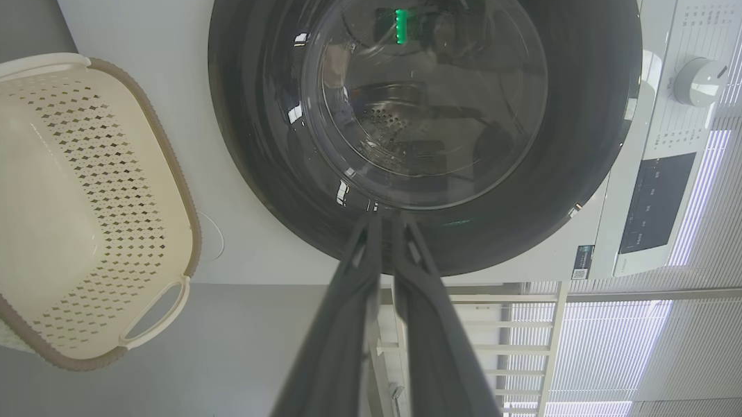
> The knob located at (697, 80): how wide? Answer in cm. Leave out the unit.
5.5
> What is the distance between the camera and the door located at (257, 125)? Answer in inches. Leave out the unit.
15.9
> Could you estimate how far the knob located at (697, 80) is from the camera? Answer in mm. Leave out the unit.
373
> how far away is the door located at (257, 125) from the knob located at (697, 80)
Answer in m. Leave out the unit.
0.512
